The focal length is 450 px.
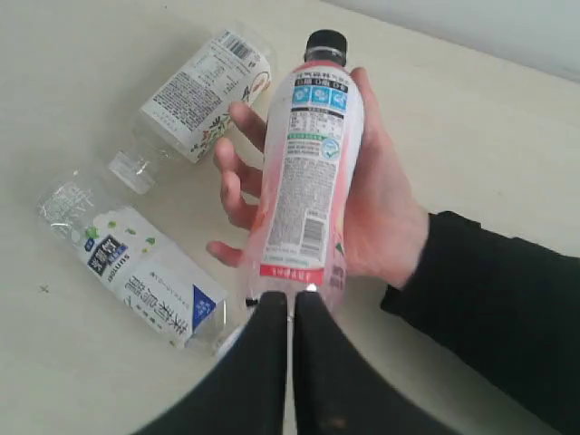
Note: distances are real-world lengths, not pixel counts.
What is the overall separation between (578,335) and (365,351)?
0.17 meters

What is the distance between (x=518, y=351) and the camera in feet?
0.96

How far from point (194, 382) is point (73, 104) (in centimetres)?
29.6

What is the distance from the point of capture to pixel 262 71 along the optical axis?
41.1 centimetres

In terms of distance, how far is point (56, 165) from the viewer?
1.440 feet

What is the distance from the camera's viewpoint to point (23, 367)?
1.276 ft

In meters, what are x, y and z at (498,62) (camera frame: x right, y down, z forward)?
(0.219, -0.144, 0.470)

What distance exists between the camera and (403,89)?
0.46m

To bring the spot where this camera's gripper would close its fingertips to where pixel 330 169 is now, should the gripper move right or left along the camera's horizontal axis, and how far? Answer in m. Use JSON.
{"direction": "right", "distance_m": 0.024}

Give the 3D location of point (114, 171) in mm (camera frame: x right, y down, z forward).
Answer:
(-151, -24, 391)

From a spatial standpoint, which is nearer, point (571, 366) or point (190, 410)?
point (190, 410)

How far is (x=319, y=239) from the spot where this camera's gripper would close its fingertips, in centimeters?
12.4

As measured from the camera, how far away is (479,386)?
1.281ft

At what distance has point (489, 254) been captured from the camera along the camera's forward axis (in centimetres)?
30.7

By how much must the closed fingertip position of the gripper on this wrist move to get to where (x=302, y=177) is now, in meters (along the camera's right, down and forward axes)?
(0.008, -0.045, 0.131)

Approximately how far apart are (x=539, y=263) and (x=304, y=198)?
0.17 meters

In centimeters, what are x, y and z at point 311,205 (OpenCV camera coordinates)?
(1.3, 0.3, 24.7)

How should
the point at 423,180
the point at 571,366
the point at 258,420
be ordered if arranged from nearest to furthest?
the point at 258,420 < the point at 571,366 < the point at 423,180

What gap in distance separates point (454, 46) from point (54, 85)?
417mm

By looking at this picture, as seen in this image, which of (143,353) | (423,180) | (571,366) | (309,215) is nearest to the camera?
(309,215)

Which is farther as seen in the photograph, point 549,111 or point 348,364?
point 549,111

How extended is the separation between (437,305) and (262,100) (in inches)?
10.35

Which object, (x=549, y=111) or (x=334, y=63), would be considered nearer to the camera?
(x=334, y=63)

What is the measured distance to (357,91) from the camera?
0.898 ft

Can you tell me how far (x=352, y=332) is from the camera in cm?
40.0

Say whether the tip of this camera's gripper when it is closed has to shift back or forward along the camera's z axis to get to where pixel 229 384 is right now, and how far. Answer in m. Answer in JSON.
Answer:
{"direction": "back", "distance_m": 0.046}
